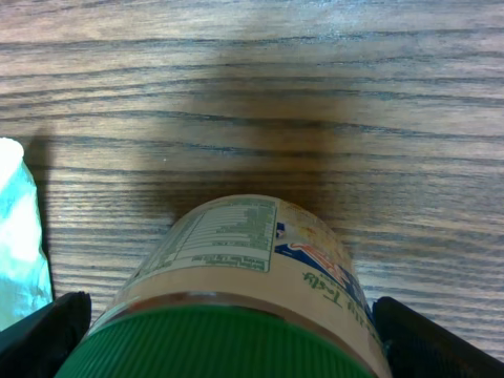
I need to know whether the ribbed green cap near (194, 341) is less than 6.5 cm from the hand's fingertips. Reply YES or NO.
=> YES
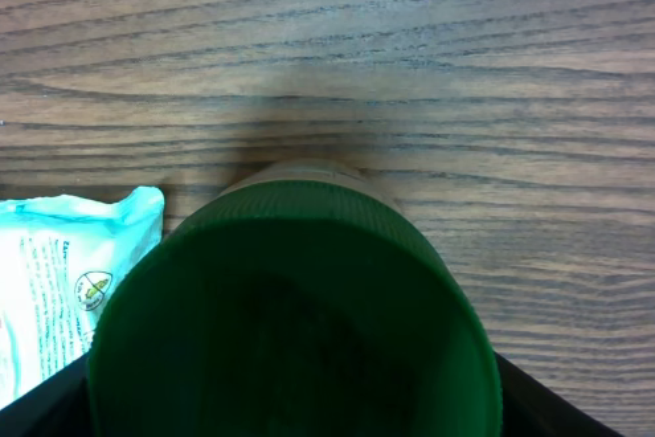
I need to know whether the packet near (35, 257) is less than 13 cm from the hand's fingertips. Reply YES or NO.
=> YES
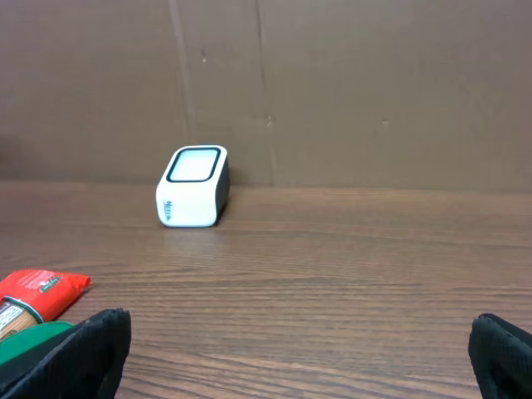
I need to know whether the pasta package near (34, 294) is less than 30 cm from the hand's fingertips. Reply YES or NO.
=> NO
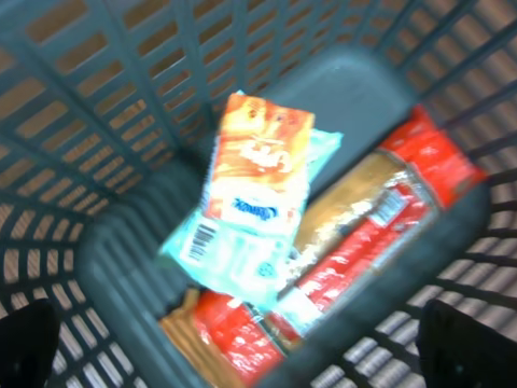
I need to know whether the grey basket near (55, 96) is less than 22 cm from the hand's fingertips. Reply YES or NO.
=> YES
